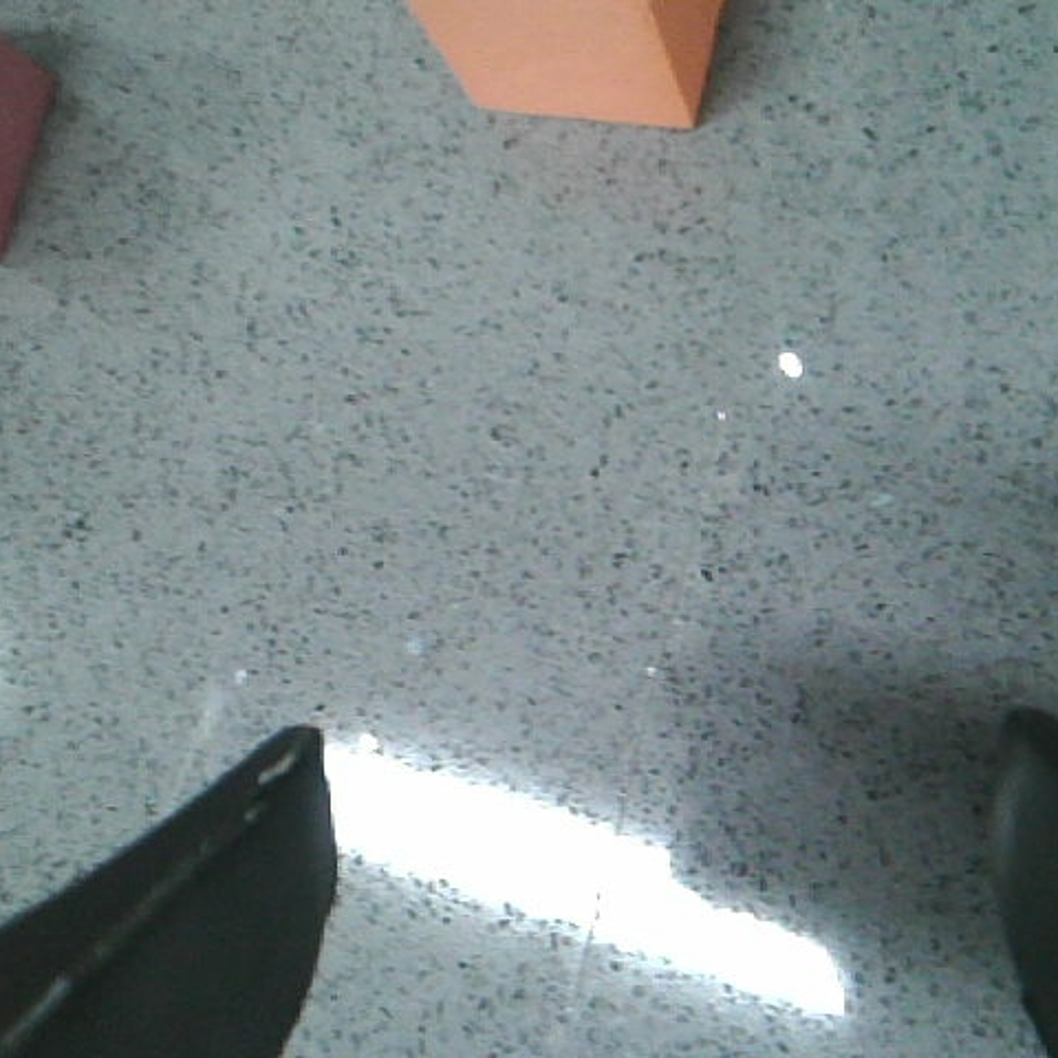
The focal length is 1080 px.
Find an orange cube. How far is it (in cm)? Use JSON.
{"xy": [605, 60], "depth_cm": 26.3}
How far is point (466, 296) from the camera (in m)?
0.29
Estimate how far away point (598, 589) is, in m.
0.26
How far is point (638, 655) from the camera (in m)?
0.26
